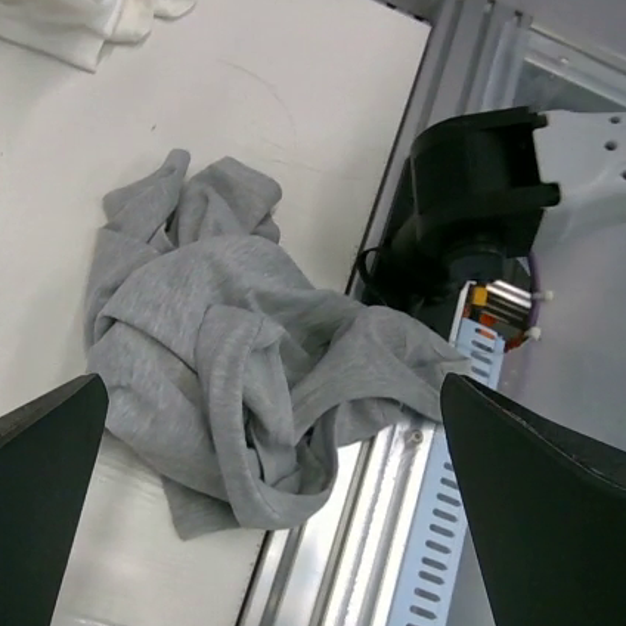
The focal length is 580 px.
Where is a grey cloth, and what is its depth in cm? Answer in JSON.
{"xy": [242, 371], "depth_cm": 30.6}
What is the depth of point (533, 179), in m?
0.313
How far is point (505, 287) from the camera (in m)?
0.462
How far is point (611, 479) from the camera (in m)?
0.081
